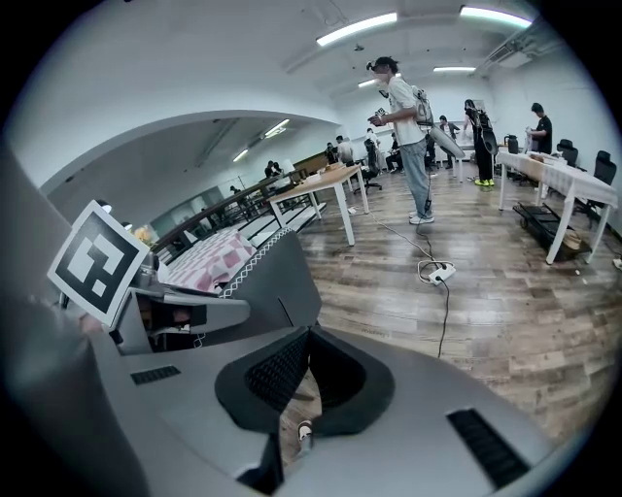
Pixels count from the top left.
the surface at (234, 292) distance from viewpoint:
0.5 ft.
the surface at (316, 139) distance from viewpoint:
15.3 ft.
the surface at (328, 274) distance from viewpoint:
4.5 ft.
the surface at (315, 215) distance from viewpoint:
9.4 ft.
the surface at (359, 190) distance from viewpoint:
11.3 ft.
